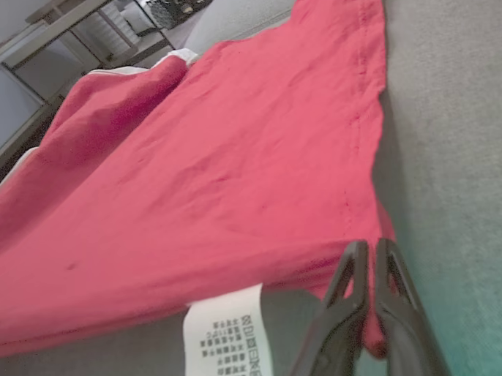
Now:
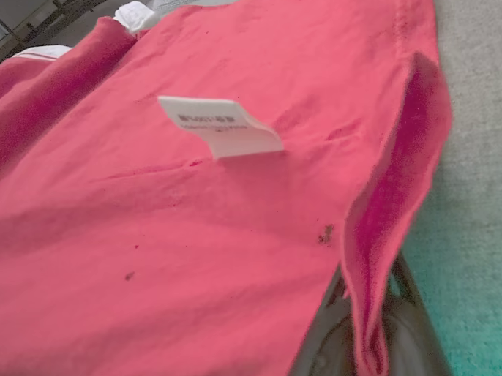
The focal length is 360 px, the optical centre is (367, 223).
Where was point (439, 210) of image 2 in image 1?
[398, 140]
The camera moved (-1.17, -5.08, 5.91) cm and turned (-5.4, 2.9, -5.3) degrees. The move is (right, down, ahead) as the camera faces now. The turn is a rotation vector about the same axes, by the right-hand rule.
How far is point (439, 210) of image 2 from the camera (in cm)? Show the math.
Match in image 1: (398, 140)
Lens distortion: small
With the camera's turn undone = (398, 140) rotated by (5.4, -2.9, 5.3) degrees = (390, 106)
Parallax in y = 106 - 210 = -104 px
Pixels from centre = 106 - 223 = -117 px
Depth = (focal length * move down - pixels from centre * move ahead) / parallax = (360 * (-5.08) - (-117) * 5.91) / (-104) = (-1828.8 - (-691.47)) / (-104) = -1137.33 / (-104) = 10.9 cm
